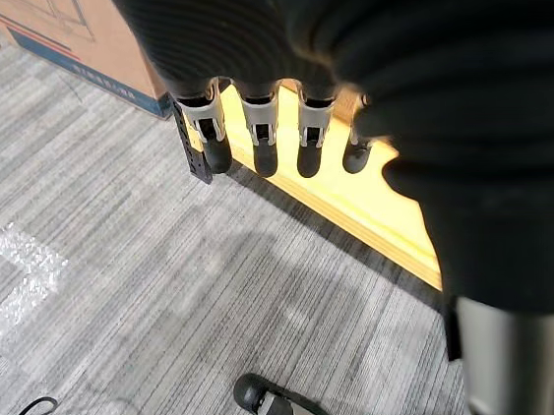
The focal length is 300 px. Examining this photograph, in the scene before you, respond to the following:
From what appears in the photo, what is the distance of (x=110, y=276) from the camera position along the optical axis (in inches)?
21.02

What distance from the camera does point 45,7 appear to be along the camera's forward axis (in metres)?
0.556

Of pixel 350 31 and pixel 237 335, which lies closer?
pixel 350 31

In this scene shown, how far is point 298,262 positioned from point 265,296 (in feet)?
0.306

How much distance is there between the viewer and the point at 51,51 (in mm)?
682

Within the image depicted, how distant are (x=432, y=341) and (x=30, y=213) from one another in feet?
2.611

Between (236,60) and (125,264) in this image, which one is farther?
(125,264)

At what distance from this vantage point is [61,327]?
19.50 inches

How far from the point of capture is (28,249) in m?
0.541

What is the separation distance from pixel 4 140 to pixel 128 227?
1.088 feet

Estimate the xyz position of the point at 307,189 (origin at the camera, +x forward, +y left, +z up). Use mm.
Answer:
(442, -46, 27)

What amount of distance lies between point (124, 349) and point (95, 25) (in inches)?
21.80

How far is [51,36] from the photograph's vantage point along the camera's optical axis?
63.0cm

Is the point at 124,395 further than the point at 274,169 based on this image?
Yes

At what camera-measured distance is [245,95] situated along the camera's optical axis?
0.108 meters

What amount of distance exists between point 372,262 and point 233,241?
0.285 meters

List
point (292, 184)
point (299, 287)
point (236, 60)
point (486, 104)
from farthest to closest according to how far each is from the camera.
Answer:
point (299, 287), point (292, 184), point (236, 60), point (486, 104)

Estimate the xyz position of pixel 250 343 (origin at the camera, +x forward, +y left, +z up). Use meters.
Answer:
(0.512, 0.046, -0.239)

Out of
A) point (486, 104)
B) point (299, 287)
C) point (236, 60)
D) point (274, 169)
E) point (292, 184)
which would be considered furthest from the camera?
point (299, 287)

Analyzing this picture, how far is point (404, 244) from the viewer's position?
1.399ft

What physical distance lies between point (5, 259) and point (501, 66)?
2.345ft

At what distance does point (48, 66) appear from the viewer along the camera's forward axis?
71.7 centimetres

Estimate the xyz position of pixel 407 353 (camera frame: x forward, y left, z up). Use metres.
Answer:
(0.536, -0.243, -0.271)
